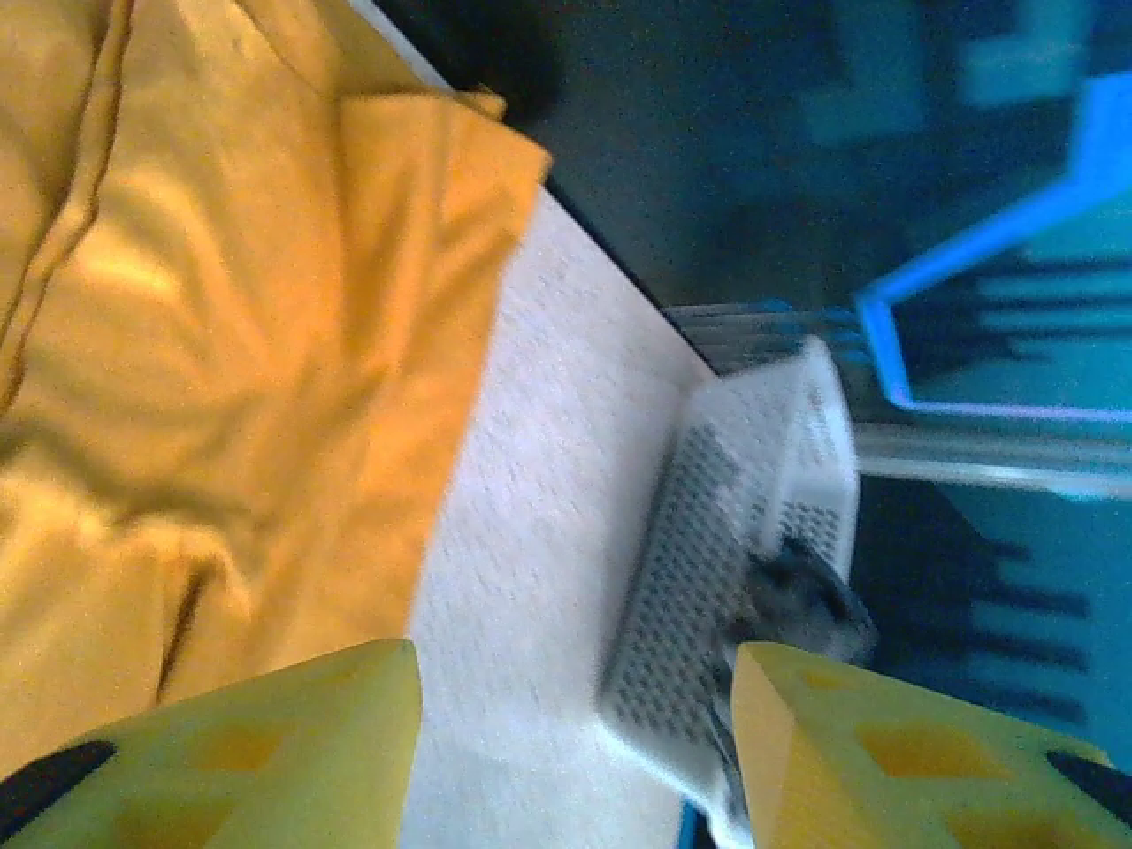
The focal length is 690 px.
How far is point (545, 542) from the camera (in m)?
0.402
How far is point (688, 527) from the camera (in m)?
0.483
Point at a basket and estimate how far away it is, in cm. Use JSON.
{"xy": [727, 531], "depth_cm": 46.0}
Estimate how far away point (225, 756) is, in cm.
7.1
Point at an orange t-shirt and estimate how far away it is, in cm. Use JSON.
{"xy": [229, 356], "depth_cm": 22.9}
